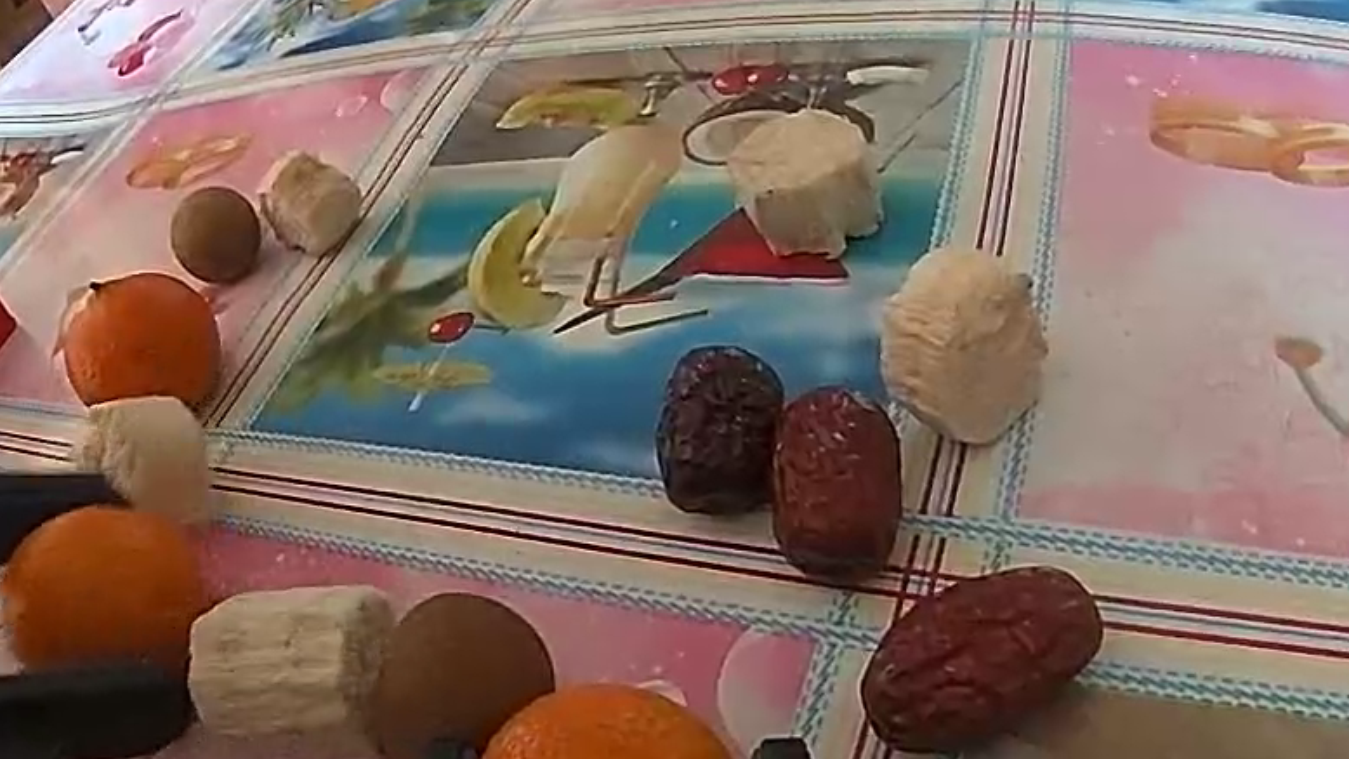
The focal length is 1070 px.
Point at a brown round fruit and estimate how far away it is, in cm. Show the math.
Pixel: (464, 669)
Opposite edges: (370, 736), (519, 617)
Span in pixels = sqrt((519 - 370)^2 + (736 - 617)^2) = 191 px
Real span ≈ 2.5 cm
Distance = focal length * real span / span in pixels = 1070 * 2.5 / 191 = 14.0 cm
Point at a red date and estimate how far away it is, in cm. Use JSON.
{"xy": [981, 660], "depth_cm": 11.7}
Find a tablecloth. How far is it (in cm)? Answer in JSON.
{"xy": [1320, 396], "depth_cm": 13.8}
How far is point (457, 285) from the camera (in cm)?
21.4
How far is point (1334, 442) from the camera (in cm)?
13.3
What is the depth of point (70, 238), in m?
0.29
